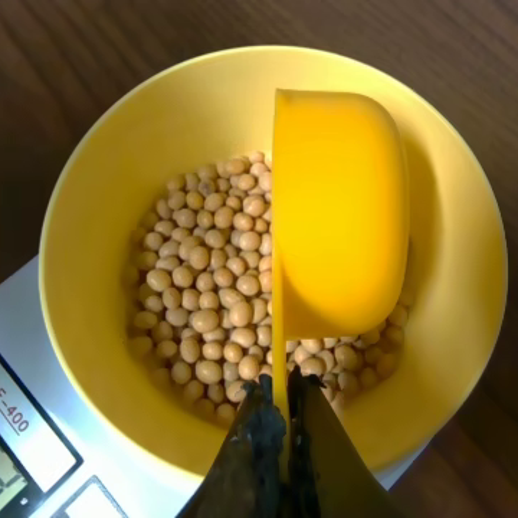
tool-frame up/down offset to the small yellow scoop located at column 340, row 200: 0.04 metres up
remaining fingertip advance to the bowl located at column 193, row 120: 0.08 metres
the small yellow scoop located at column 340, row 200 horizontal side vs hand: Right
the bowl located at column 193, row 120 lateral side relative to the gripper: Left
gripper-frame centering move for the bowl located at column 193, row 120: 0.02 metres left, then 0.05 metres up
